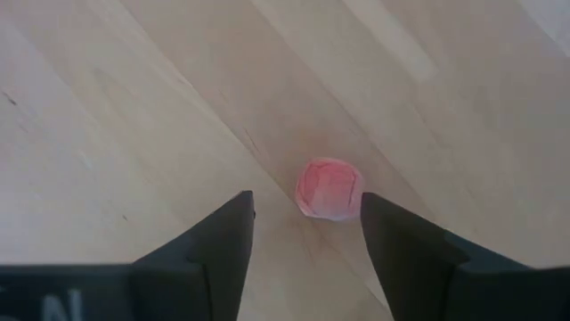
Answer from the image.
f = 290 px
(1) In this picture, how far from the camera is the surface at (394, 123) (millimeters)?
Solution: 135
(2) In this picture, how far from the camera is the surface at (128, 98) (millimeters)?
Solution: 140
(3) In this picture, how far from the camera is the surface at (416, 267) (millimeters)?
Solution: 70
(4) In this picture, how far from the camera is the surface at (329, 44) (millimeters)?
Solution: 135
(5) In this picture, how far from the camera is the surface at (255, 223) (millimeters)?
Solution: 138
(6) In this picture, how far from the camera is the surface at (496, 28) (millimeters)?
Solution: 132
